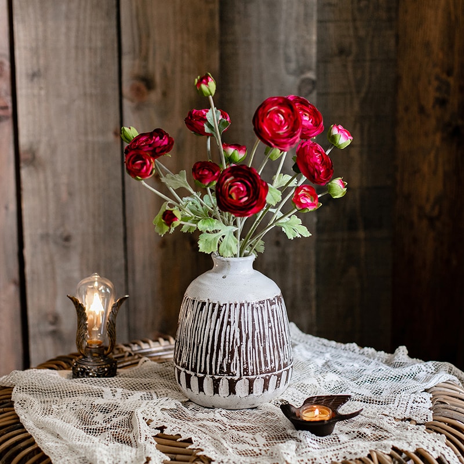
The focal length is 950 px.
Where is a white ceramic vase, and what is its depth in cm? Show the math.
Pixel: (233, 337)
Endpoints: (232, 408), (233, 258)
Size in pixels = sqrt((233 - 232)^2 + (408 - 258)^2) = 150 px
True size ≈ 17.7 cm
Distance = focal length * true size / size in pixels = 950 * 17.7 / 150 = 112.1 cm
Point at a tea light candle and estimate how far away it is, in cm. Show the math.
Pixel: (315, 413)
Endpoints: (298, 412), (332, 413)
Size in pixels = sqrt((332 - 298)^2 + (413 - 412)^2) = 34 px
True size ≈ 3.8 cm
Distance = focal length * true size / size in pixels = 950 * 3.8 / 34 = 106.2 cm
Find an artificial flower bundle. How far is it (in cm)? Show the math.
Pixel: (236, 178)
Endpoints: (145, 187), (349, 143)
Size in pixels = sqrt((349 - 145)^2 + (187 - 143)^2) = 209 px
True size ≈ 23.9 cm
Distance = focal length * true size / size in pixels = 950 * 23.9 / 209 = 108.6 cm
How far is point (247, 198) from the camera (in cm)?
102.2
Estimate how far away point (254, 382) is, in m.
1.113
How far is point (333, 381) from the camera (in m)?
1.215
